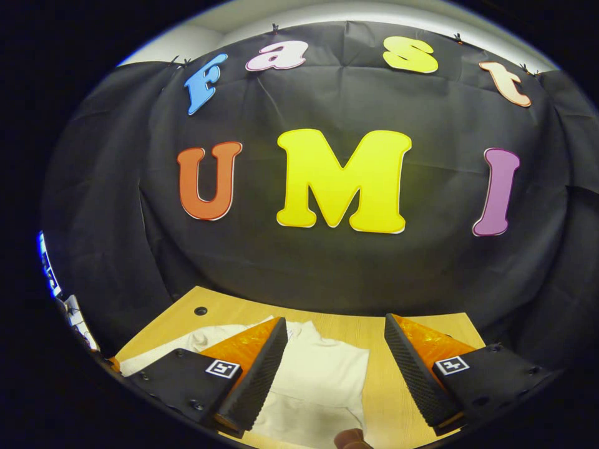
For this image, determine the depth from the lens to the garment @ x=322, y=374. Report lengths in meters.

Maybe 0.376 m.

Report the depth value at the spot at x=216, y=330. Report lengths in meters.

The camera is 0.542 m from the spot at x=216, y=330.

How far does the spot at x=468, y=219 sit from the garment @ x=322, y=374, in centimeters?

That's roughly 64.0 cm.

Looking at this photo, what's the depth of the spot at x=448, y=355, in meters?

Close to 0.060 m.

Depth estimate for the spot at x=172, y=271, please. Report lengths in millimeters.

Its depth is about 853 mm.

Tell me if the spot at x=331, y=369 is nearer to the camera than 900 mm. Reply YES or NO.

YES

